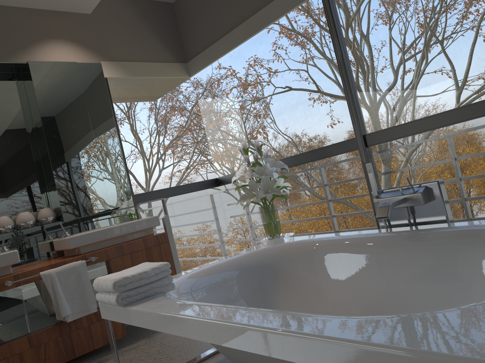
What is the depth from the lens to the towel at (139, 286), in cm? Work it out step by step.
Edge pixels: (95, 296), (171, 272)
Actual size across the line of sight ≈ 39.6 cm
Size in the image = √((171 − 95)² + (296 − 272)²) = 80 px
Focal length ≈ 420 px
Depth = focal length × actual size / size in the image = 420 × 39.6 / 80 = 207.9 cm
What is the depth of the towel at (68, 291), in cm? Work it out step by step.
Edge pixels: (61, 266), (77, 318)
Actual size across the line of sight ≈ 36.6 cm
Size in the image = √((77 − 61)² + (318 − 266)²) = 54 px
Depth = focal length × actual size / size in the image = 420 × 36.6 / 54 = 284.7 cm
